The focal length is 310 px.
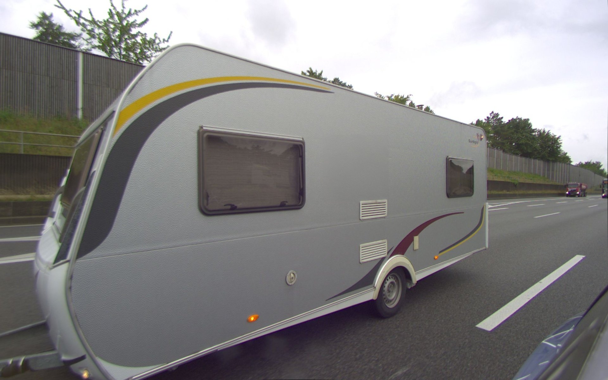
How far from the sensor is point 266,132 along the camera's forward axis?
2.48 meters

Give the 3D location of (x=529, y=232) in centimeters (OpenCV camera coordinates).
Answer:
(782, 151, 1070)

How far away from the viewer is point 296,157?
265cm

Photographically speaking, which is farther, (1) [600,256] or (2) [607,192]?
(2) [607,192]

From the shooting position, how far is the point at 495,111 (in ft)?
237

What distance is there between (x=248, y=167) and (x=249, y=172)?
48mm

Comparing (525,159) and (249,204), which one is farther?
(525,159)

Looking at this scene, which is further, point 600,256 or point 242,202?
point 600,256

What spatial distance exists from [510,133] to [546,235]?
242ft

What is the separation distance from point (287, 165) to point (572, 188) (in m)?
95.0

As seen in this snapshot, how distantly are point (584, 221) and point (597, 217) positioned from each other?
290 centimetres

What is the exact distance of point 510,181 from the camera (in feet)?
179

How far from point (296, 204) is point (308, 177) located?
31 centimetres

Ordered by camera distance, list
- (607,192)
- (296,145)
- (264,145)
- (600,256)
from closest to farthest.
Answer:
(264,145) → (296,145) → (600,256) → (607,192)

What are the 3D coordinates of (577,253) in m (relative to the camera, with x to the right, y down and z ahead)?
(6.45, 1.51, 7.31)

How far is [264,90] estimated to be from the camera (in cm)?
239

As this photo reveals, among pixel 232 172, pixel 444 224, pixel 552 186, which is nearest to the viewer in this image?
pixel 232 172

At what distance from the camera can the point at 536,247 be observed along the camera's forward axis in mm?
8065

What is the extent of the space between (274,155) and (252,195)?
36 centimetres

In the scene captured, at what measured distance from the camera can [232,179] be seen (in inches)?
85.9

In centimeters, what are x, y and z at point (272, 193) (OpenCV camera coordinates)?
(-22, 6, 248)

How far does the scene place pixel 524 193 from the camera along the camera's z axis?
184 feet

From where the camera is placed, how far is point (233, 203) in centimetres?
227
